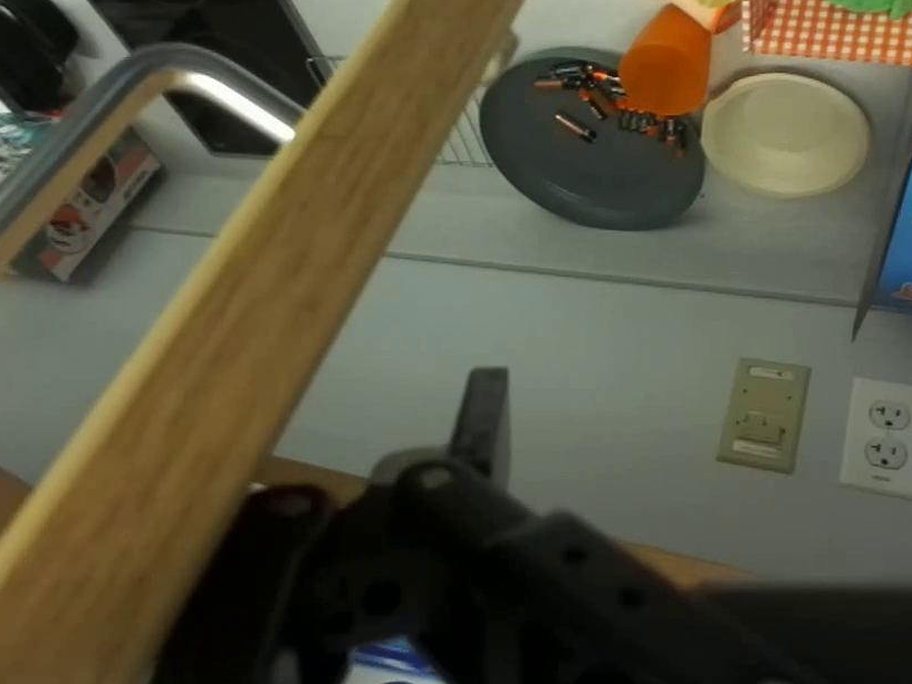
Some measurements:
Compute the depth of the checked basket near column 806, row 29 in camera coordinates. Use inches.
24.8 in

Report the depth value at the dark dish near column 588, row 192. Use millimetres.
978 mm

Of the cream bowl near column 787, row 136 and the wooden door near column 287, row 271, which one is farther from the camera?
the cream bowl

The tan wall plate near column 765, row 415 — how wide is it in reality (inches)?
2.9 in

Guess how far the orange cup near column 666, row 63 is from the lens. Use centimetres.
72.3 cm

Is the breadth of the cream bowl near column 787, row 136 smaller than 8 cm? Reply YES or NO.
NO

